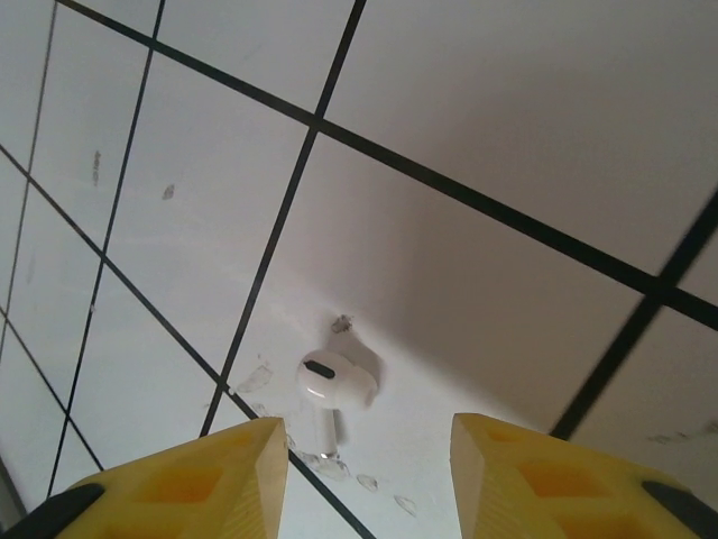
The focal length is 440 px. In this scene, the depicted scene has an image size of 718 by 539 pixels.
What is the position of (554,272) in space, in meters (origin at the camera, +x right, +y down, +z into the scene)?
(0.043, 0.000, 0.098)

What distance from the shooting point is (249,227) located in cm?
15.3

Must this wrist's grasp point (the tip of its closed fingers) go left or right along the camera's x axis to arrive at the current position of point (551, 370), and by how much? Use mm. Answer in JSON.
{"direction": "right", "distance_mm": 41}

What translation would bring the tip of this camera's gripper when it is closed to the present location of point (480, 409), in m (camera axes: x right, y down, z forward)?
(0.028, -0.001, 0.016)

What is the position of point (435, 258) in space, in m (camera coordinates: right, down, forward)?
(0.020, -0.004, 0.114)

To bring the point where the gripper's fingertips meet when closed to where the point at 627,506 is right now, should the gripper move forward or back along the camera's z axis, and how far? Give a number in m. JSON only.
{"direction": "back", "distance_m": 0.036}

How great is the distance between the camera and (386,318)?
0.123m

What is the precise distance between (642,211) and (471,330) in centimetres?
4.5

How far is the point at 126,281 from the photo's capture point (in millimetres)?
202

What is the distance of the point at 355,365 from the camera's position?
12.8 cm

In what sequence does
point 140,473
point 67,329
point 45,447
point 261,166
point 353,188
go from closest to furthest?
point 140,473 < point 353,188 < point 261,166 < point 67,329 < point 45,447

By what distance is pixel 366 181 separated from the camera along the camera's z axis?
125mm

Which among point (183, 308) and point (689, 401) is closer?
point (689, 401)

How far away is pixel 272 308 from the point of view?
0.149m

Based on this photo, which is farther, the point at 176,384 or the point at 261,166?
the point at 176,384

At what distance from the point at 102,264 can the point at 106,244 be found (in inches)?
0.42

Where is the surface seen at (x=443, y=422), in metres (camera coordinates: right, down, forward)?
(0.022, 0.038, 0.115)

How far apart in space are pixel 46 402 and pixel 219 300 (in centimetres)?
17.8

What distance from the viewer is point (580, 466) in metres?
0.068

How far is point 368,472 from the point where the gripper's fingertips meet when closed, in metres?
0.043

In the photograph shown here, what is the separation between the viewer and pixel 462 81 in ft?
0.353

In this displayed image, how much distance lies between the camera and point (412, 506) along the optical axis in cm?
12.1

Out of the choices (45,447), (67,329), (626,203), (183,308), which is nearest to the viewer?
(626,203)

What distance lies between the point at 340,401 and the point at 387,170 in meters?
0.065

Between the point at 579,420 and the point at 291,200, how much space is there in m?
0.100

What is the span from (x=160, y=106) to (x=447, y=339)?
15.0 cm
